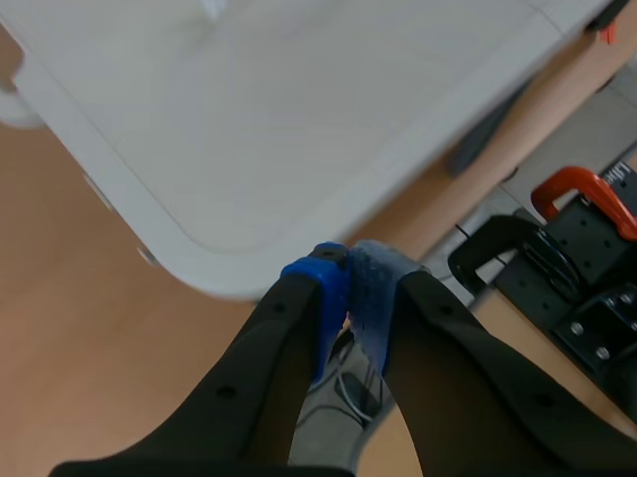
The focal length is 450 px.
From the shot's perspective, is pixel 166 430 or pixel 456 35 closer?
pixel 166 430

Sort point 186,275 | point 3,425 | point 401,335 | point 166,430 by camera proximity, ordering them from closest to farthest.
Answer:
1. point 166,430
2. point 401,335
3. point 186,275
4. point 3,425

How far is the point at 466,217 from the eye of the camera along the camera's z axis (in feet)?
1.606

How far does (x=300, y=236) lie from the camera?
24.5 centimetres

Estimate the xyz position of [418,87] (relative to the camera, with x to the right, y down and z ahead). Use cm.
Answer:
(5.9, -8.9, 26.5)

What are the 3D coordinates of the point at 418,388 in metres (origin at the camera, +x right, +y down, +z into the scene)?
(0.021, 0.032, 0.095)

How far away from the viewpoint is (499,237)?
47.2 cm

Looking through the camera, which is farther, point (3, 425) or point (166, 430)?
point (3, 425)

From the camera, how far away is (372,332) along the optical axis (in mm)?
116

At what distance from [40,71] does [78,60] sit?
25 mm

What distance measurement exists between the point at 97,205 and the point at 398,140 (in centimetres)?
38.4

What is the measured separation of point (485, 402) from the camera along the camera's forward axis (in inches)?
2.77

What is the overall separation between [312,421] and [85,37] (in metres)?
0.982

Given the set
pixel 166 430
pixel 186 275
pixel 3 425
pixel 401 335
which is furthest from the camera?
pixel 3 425

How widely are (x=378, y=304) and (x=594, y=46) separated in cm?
57.6

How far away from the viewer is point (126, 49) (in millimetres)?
278

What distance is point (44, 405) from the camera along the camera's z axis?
17.48 inches

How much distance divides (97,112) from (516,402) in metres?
0.277

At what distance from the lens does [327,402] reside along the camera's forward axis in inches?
42.34

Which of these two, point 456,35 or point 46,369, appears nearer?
point 456,35

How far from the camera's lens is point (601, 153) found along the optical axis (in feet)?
4.025

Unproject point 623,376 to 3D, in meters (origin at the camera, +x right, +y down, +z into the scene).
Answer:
(0.283, 0.129, 0.411)

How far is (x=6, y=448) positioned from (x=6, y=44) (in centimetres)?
38.7
